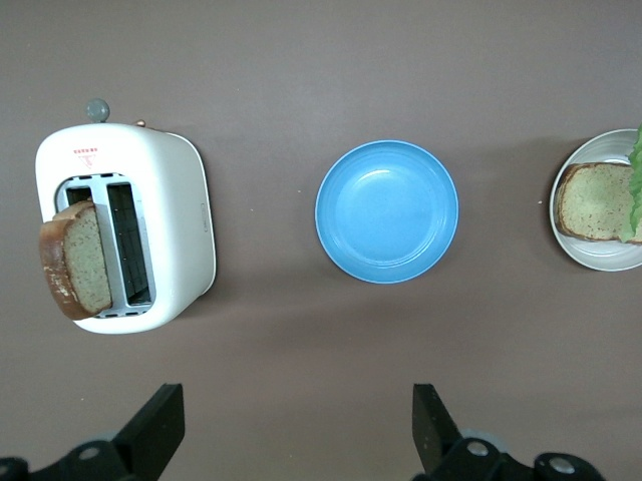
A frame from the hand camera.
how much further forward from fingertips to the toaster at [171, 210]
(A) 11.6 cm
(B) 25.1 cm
(B)
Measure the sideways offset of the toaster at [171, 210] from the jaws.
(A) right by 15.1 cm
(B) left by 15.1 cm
(B)
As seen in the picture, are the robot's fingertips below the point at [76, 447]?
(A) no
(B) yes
(A)
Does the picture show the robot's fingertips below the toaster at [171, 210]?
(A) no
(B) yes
(B)
